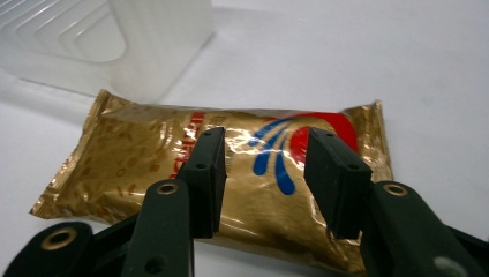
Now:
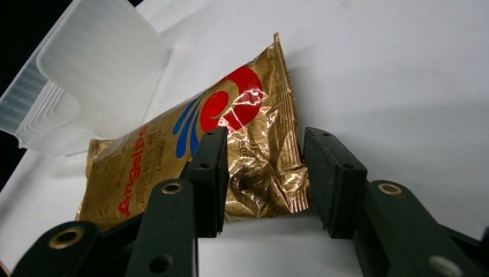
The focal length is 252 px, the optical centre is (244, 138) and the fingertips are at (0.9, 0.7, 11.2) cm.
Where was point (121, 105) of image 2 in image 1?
[154, 68]
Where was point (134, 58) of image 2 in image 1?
[185, 24]
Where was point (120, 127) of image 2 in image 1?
[142, 91]
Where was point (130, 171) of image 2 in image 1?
[174, 158]
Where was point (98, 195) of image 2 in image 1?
[113, 166]
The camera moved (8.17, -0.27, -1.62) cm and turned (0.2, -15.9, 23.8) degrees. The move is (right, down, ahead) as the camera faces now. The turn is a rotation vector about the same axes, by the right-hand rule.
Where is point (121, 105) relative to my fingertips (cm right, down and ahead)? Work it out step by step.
Same point in image 1: (154, 68)
Lens distortion: small
Corrected for the turn = (154, 68) rotated by (-0.2, 15.9, -23.8) degrees = (207, 99)
Disparity in x = 207 - 121 = 86 px
Pixels from centre = 207 - 244 = -37 px
Depth = (focal length × move right - pixels from centre × move ahead) / disparity = (252 × 8.17 - (-37) × (-1.62)) / 86 = (2058.84 - 59.94) / 86 = 1998.9 / 86 = 23.2 cm
Right of the camera = (x - centre x) × depth / focal length = (121 - 244) × 23.2 / 252 = -11.3 cm
Down from the camera = (y - centre y) × depth / focal length = (105 - 138) × 23.2 / 252 = -3.0 cm
Offset = (right, down, depth) - fingertips = (-11.3, -3.0, 23.2) - (0.9, 0.7, 11.2) = (-12.2, -3.7, 12.0) cm
Would the fingertips close on that exact spot? no
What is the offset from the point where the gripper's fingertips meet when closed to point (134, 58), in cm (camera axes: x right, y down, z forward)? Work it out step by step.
Same point in image 1: (185, 24)
Lens distortion: small
Corrected for the turn = (185, 24) rotated by (-0.2, 15.9, -23.8) degrees = (216, 48)
Disparity in x = 216 - 134 = 82 px
Pixels from centre = 216 - 244 = -28 px
Depth = (focal length × move right - pixels from centre × move ahead) / disparity = (252 × 8.17 - (-28) × (-1.62)) / 82 = (2058.84 - 45.36) / 82 = 2013.48 / 82 = 24.6 cm
Right of the camera ≈ -10.8 cm
Down from the camera ≈ -7.9 cm
Offset = (right, down, depth) - fingertips = (-10.8, -7.9, 24.6) - (0.9, 0.7, 11.2) = (-11.7, -8.6, 13.4) cm
Would the fingertips close on that exact spot? no
